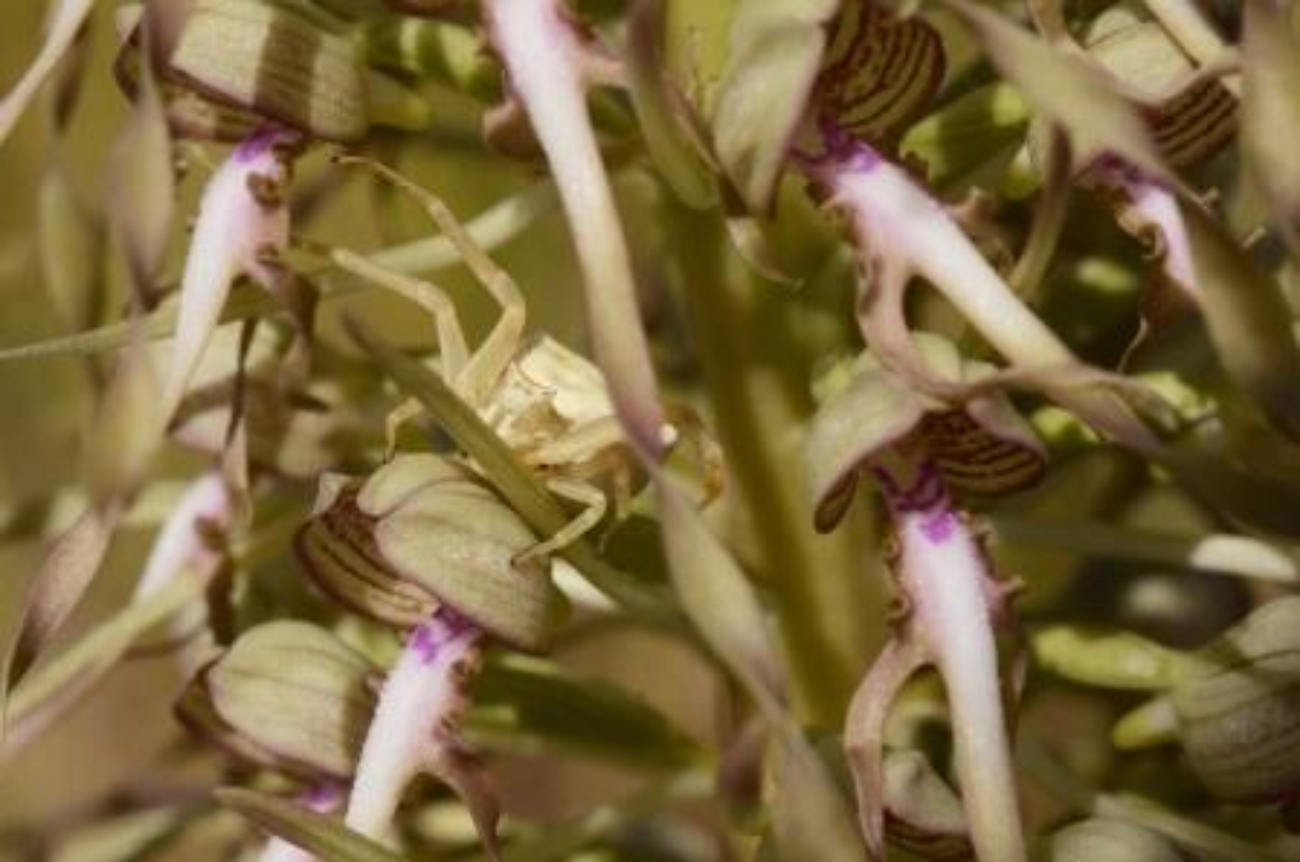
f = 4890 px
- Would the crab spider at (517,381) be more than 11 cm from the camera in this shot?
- yes
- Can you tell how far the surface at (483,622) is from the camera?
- The surface at (483,622) sits 20.4 cm from the camera.
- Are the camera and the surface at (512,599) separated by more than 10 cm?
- yes
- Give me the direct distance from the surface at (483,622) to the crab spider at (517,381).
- The surface at (483,622) and the crab spider at (517,381) sit about 1.1 cm from each other.
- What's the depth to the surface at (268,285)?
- The z-distance from the camera to the surface at (268,285) is 21.0 cm.
